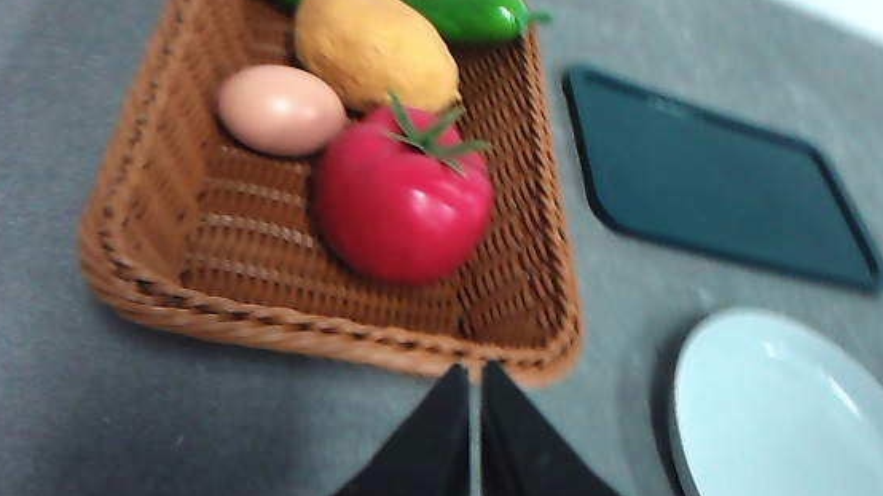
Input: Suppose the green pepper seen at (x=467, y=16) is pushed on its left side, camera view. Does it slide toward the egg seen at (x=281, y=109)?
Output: no
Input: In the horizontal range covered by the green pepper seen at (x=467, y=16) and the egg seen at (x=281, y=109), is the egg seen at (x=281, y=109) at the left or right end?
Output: left
